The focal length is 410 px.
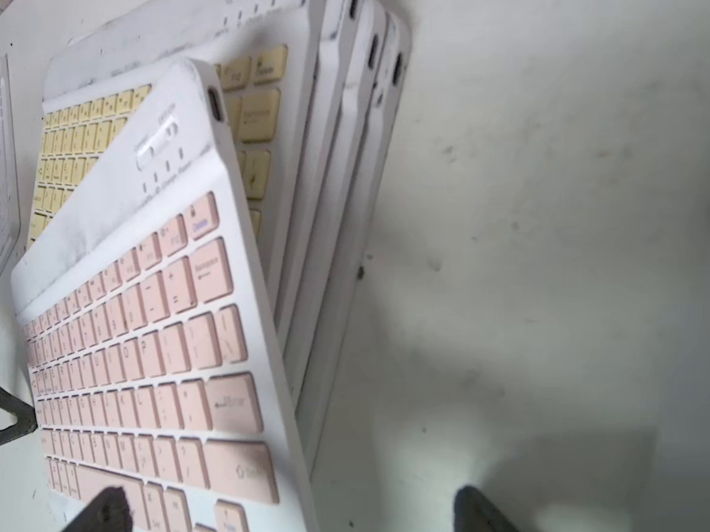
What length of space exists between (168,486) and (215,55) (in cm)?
13.4

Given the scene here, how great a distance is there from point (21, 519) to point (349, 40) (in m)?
0.380

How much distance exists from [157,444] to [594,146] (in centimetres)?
14.1

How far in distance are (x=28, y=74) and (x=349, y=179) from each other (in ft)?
1.405

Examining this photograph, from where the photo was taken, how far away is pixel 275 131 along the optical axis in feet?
0.376

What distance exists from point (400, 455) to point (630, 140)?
0.289ft

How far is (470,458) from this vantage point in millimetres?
107

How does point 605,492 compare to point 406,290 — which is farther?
point 406,290

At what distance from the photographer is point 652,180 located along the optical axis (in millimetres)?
94

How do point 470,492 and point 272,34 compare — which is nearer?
point 470,492

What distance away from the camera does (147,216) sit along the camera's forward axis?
4.57 inches

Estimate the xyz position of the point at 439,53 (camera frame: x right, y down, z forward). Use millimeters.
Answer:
(22, -55, 119)

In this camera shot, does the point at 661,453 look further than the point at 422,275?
No

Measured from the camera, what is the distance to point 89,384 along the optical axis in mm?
164

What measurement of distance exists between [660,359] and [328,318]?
77 millimetres

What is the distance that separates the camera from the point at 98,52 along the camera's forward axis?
7.70 inches

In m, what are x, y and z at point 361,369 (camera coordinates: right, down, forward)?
(0.001, 0.029, 0.124)

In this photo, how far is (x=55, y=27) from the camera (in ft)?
1.070

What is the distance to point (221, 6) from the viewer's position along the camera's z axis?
5.28 inches

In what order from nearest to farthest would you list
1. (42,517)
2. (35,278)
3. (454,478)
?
(454,478) < (35,278) < (42,517)

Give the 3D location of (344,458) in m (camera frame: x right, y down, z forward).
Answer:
(-0.004, 0.055, 0.124)

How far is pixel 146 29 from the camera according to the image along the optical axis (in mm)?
167

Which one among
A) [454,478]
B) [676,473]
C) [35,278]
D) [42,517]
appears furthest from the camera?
[42,517]
